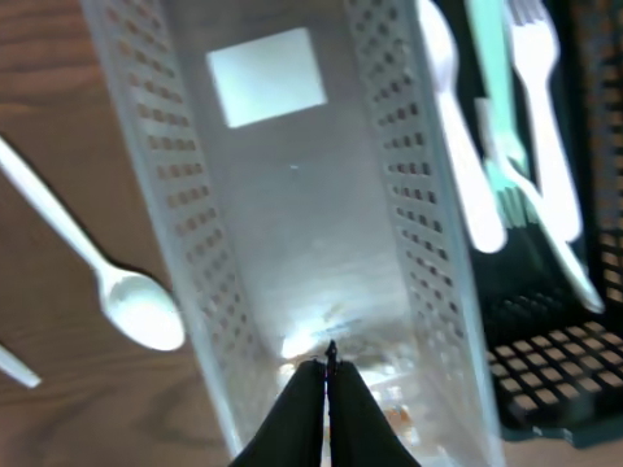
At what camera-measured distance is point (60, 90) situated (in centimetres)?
24.9

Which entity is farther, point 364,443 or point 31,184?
point 31,184

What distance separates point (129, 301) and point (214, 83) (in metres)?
0.148

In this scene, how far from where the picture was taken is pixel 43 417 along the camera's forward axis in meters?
0.286

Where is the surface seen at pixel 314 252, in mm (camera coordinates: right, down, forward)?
(2, 12, 273)

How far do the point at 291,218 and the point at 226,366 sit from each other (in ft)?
0.331

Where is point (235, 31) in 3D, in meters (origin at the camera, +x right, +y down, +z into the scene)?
(-0.044, -0.118, 0.247)

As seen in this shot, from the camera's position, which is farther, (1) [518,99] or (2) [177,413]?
(2) [177,413]

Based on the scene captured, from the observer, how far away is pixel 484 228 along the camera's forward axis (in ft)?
0.860

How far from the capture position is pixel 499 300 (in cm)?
27.8

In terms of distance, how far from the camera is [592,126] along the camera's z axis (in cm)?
24.2

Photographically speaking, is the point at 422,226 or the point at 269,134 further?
the point at 269,134

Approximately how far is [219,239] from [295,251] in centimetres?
4.9

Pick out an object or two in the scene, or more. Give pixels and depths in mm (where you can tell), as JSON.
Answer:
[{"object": "clear container", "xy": [293, 195]}, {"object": "white spoon", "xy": [138, 309], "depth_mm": 275}]

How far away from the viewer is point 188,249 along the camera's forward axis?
0.197 meters

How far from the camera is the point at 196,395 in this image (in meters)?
0.289

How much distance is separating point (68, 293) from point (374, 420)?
0.265 m

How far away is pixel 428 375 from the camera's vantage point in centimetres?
28.2
